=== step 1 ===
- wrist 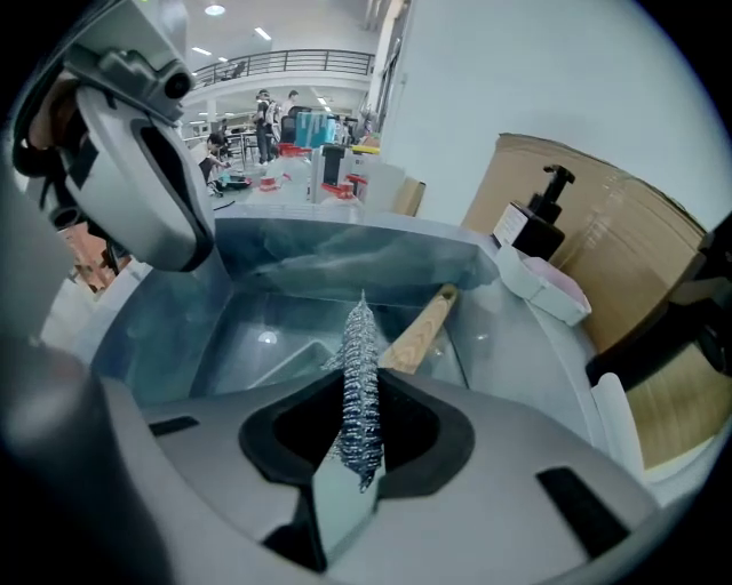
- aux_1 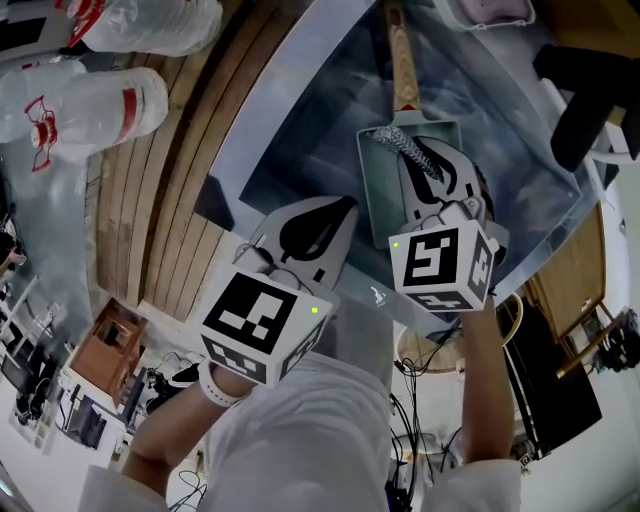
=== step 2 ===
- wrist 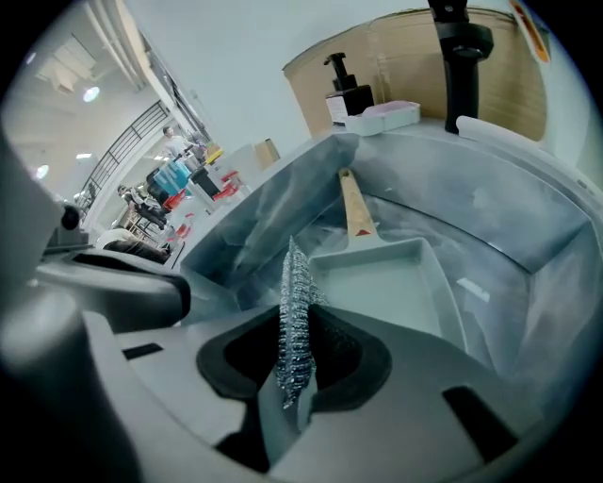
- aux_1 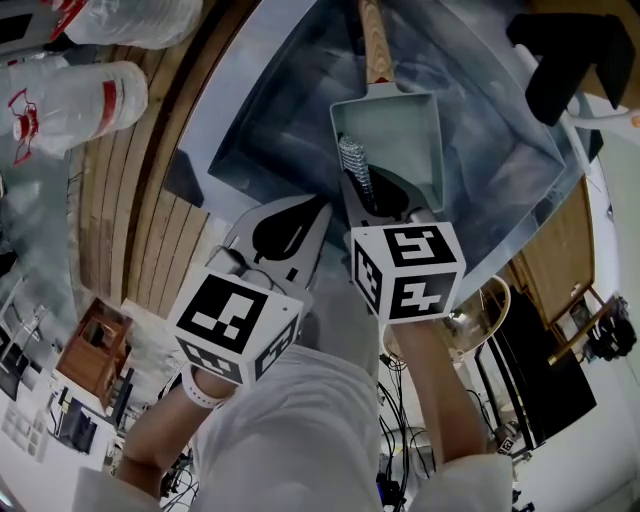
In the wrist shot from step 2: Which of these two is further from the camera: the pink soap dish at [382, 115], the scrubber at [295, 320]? pink soap dish
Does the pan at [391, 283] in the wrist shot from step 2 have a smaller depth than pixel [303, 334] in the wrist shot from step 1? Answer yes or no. Yes
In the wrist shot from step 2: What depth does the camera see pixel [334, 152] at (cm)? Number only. 25.0
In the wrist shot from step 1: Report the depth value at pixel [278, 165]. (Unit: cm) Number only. 81.9
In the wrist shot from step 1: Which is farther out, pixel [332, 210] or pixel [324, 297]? pixel [324, 297]
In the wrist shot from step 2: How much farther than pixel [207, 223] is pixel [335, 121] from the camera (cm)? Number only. 4.8
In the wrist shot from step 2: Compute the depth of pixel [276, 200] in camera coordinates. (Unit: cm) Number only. 22.5
